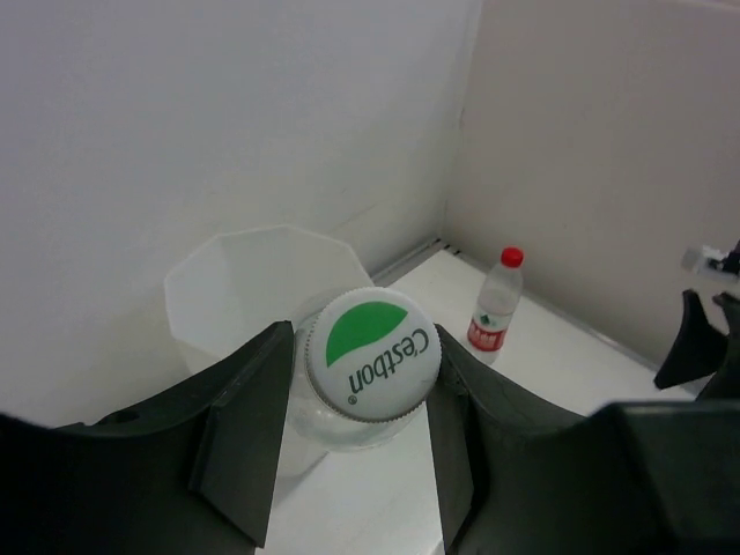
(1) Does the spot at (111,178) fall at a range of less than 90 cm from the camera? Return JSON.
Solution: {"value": true}
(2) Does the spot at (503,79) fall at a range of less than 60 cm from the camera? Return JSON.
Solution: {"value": false}
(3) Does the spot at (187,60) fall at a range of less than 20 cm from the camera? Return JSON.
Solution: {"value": false}
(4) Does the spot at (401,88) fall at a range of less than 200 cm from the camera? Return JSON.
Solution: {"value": true}
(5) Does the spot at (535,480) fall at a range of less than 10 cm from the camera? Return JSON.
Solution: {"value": true}
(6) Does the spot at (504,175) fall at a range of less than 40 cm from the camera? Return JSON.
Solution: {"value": false}
